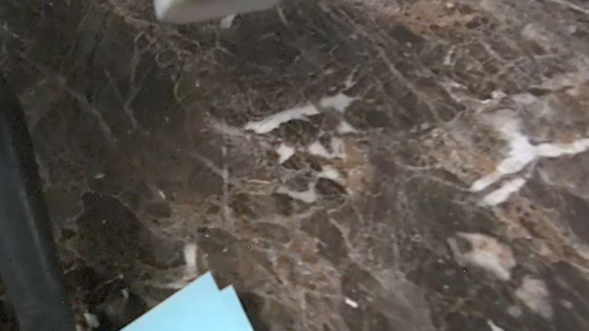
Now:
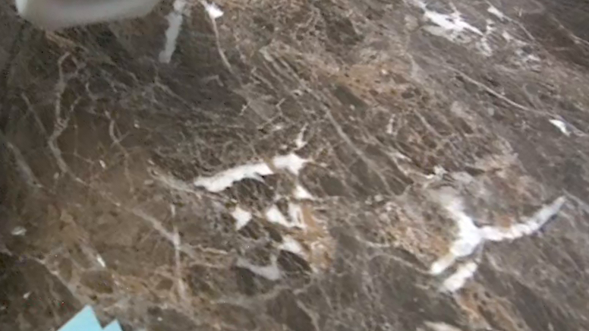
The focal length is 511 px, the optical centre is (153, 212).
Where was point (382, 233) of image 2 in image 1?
[424, 157]
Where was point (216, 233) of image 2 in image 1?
[261, 167]
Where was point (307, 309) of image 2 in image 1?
[339, 225]
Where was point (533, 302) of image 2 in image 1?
[586, 212]
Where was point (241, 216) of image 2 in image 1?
[285, 152]
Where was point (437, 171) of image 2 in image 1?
[495, 95]
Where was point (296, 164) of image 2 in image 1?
[343, 102]
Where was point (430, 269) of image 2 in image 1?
[471, 186]
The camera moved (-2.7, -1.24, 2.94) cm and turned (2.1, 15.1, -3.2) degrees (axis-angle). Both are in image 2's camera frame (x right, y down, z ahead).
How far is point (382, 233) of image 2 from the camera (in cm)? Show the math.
Match in image 1: (424, 157)
Lens distortion: small
With the camera's turn undone = (424, 157) rotated by (-2.1, -15.1, 3.2) degrees = (271, 190)
Disparity in x = 271 - 382 = -111 px
Pixels from centre = 271 - 153 = 118 px
Depth = (focal length · move right - pixels from centre · move ahead) / disparity = (511 · (-2.7) - 118 · 2.94) / (-111) = (-1379.7 - 346.92) / (-111) = -1726.62 / (-111) = 15.6 cm
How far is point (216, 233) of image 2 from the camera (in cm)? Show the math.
Match in image 1: (261, 167)
Lens distortion: small
With the camera's turn undone = (261, 167) rotated by (-2.1, -15.1, 3.2) degrees = (126, 189)
Disparity in x = 126 - 216 = -90 px
Pixels from centre = 126 - 153 = -27 px
Depth = (focal length · move right - pixels from centre · move ahead) / disparity = (511 · (-2.7) - (-27) · 2.94) / (-90) = (-1379.7 - (-79.38)) / (-90) = -1300.32 / (-90) = 14.4 cm
